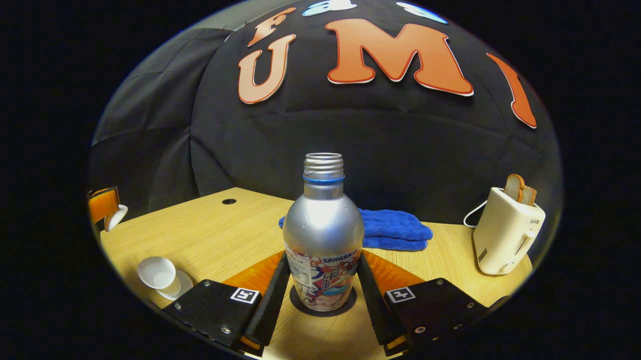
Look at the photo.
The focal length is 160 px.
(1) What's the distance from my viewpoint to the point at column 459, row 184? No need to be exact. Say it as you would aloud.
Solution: eleven inches
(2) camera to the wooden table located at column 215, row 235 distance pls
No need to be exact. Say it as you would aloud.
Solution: eleven inches
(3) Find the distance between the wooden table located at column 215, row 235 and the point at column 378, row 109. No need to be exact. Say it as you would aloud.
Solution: nineteen inches
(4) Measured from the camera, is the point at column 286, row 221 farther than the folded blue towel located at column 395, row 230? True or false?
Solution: false
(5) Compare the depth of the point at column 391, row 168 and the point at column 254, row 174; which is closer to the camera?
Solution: the point at column 391, row 168
